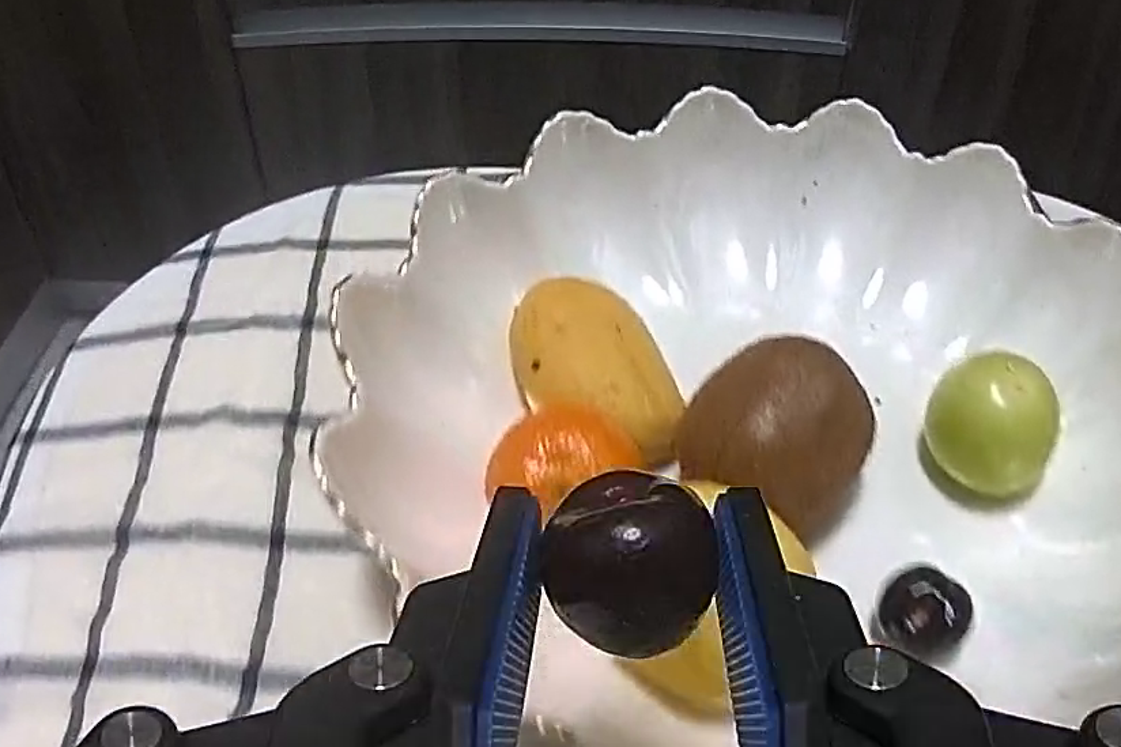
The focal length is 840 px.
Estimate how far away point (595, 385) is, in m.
0.268
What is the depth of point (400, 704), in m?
0.073
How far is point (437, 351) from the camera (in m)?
0.280
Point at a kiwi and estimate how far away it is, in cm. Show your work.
Position in the image: (782, 422)
Opposite edges: (705, 381), (862, 466)
Apparent size = √((862 - 705)² + (466 - 381)²) = 179 px
Physical size ≈ 5.5 cm
Distance from the camera = focal length × physical size / apparent size = 840 × 5.5 / 179 = 25.8 cm
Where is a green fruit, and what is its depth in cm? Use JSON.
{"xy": [993, 410], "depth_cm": 25.2}
